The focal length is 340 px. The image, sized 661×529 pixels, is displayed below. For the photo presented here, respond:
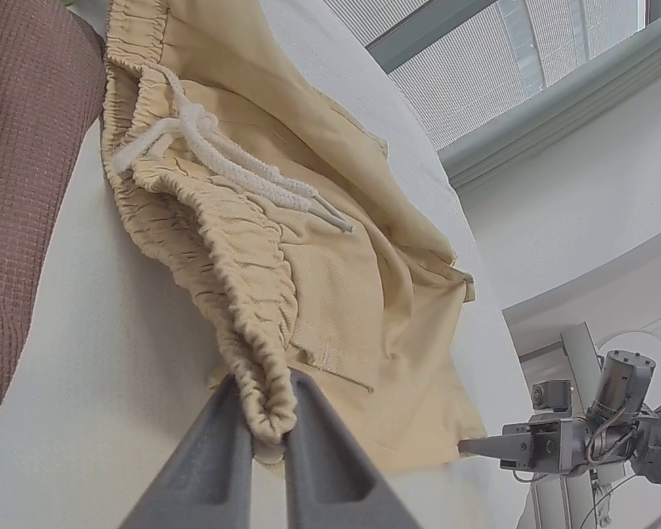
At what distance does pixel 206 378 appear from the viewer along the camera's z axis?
0.460 feet

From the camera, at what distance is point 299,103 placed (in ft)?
0.517

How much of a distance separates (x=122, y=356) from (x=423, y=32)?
153.7 centimetres

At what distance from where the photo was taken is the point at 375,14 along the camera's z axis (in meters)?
1.184

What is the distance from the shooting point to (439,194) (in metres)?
0.898

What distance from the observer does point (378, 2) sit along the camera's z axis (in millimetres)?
1130

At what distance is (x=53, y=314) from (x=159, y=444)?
0.061 m

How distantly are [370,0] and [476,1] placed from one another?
435mm

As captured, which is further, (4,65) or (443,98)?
(443,98)

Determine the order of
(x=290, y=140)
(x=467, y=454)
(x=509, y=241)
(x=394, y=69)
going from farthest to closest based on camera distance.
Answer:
1. (x=509, y=241)
2. (x=394, y=69)
3. (x=467, y=454)
4. (x=290, y=140)

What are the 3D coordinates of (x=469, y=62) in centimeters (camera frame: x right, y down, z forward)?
(70.7, -91.8, 141.7)

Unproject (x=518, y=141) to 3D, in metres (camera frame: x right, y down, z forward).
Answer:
(1.067, -0.628, 1.727)

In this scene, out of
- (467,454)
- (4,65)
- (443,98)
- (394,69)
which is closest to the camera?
(4,65)

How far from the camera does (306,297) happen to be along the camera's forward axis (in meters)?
0.106

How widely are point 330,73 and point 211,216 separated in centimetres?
47.0

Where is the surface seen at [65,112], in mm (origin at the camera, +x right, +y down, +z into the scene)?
(-97, -54, 93)

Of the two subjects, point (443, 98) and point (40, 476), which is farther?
point (443, 98)

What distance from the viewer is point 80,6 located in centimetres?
12.1

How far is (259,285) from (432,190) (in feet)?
2.619

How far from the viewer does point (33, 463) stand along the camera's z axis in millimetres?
73

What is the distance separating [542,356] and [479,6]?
2165 mm

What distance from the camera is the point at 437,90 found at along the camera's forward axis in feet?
5.022

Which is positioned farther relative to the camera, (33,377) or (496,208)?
(496,208)
